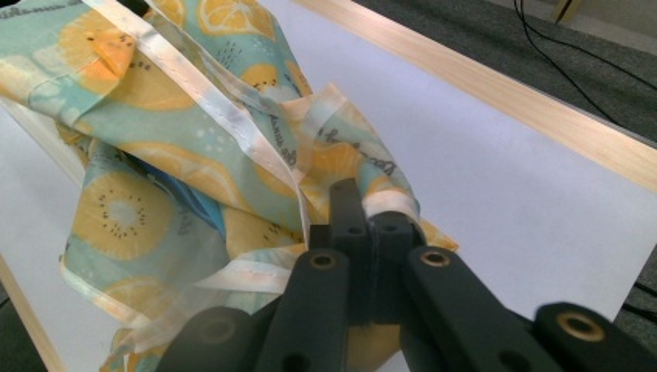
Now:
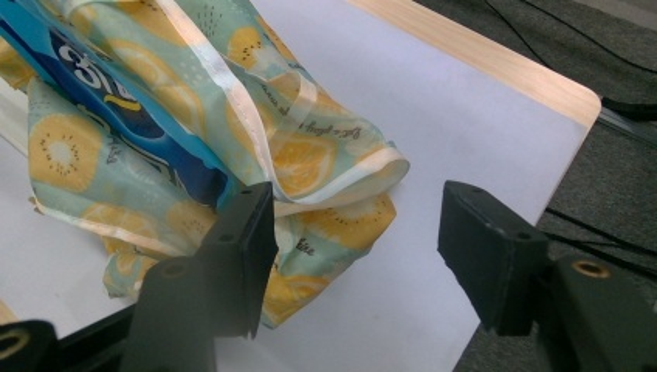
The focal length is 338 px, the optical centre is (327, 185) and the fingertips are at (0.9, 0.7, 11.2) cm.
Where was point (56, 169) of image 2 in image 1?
[111, 229]
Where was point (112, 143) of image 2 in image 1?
[183, 212]
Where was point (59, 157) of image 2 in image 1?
[119, 217]
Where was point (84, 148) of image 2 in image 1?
[154, 213]
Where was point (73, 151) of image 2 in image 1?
[140, 214]
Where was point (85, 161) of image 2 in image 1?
[152, 228]
